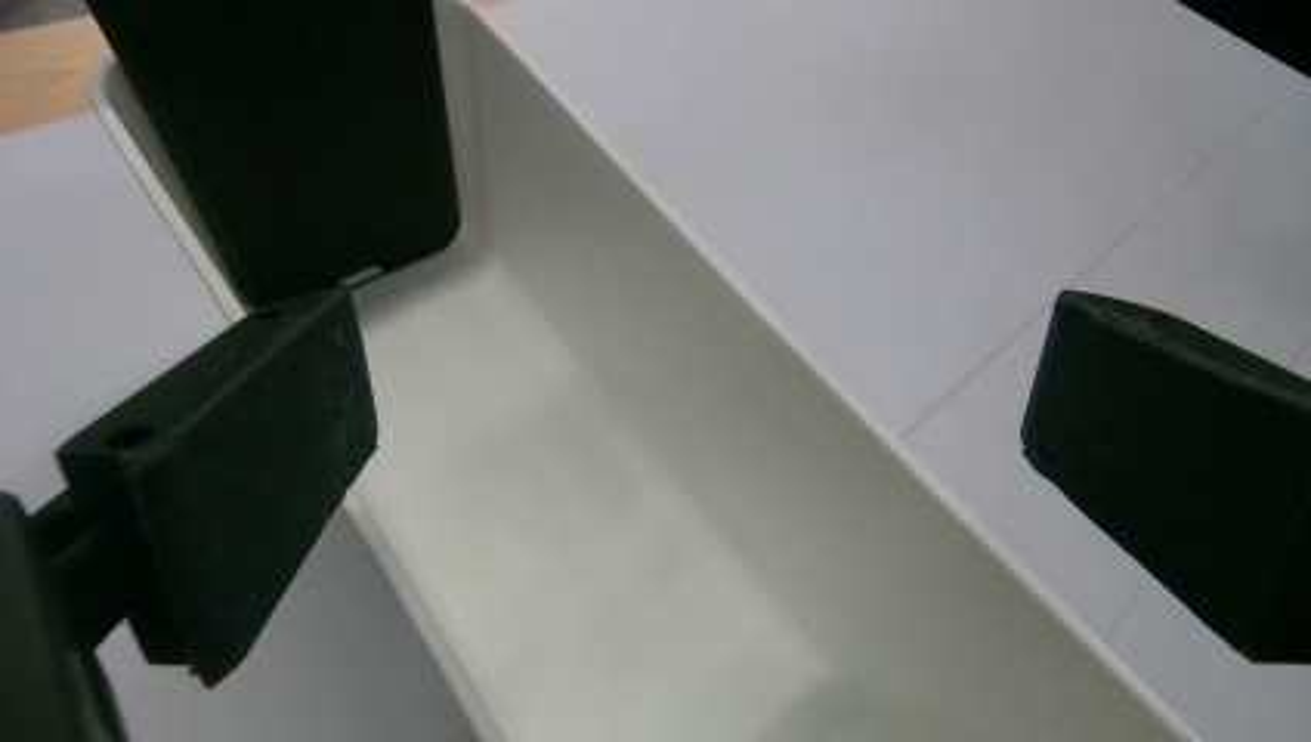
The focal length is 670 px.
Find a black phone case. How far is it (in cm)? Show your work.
Location: (289, 85)
Opposite edges: (169, 153), (445, 117)
Size in pixels = √((445 - 169)² + (153 - 117)²) = 278 px
Physical size ≈ 7.7 cm
Distance from the camera = focal length × physical size / size in pixels = 670 × 7.7 / 278 = 18.6 cm
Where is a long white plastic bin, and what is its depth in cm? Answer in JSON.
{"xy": [691, 567], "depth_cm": 21.0}
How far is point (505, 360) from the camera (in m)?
0.237
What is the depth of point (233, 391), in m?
0.065
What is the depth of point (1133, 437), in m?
0.076
